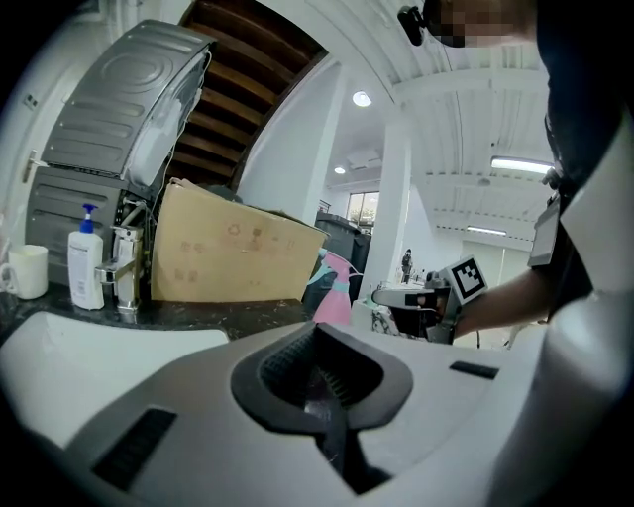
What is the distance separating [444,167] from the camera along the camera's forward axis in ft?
6.579

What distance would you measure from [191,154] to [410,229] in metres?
5.967

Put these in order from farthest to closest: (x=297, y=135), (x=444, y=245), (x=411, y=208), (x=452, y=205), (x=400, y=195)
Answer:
(x=411, y=208)
(x=444, y=245)
(x=452, y=205)
(x=400, y=195)
(x=297, y=135)

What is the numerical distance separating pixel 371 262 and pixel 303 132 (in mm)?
1236

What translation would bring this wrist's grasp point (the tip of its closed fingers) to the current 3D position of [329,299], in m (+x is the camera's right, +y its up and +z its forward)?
(0.014, -0.035, 0.155)

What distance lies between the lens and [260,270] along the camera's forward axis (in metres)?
0.433

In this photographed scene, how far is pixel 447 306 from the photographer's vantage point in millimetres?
182

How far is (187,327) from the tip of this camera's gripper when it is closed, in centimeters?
31.5

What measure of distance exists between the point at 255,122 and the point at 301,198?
1.282 meters

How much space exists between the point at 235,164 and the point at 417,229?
5.485m

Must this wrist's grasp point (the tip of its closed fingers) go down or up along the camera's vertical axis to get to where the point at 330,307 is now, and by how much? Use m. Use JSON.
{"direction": "down", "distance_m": 0.048}

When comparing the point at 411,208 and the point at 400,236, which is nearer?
the point at 400,236

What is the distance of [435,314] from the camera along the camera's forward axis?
0.686 ft

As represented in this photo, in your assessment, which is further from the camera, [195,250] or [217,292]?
[217,292]

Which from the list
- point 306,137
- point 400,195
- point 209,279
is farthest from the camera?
point 400,195

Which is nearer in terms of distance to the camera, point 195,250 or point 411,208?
point 195,250

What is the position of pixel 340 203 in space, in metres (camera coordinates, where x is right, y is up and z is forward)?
(0.839, 1.741, 5.259)

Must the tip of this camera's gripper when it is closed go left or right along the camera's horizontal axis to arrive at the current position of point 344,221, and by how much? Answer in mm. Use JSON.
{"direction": "right", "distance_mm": 199}

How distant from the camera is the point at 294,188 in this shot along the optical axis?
87.3 centimetres

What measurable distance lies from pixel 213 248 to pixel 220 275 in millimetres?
79

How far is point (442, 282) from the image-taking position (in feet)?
0.672

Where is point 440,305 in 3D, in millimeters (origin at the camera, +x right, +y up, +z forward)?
(206, -91, 200)

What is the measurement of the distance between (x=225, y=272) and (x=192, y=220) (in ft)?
0.519

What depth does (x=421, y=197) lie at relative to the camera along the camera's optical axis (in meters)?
3.066

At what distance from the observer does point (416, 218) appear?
4642 mm

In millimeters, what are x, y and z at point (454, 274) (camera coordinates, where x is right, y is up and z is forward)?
(214, -37, 184)

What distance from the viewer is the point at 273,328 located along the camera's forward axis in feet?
1.069
